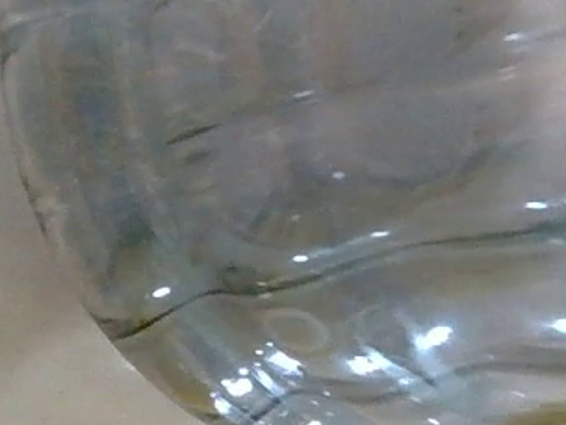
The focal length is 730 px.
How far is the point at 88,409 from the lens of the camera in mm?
100

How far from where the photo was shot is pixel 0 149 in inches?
3.71

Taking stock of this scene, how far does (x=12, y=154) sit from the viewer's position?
9.5 centimetres

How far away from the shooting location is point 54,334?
0.098 meters

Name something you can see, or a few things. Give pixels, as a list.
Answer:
- clear ribbed dripper (351, 140)

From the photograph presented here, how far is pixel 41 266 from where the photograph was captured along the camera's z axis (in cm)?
9.7
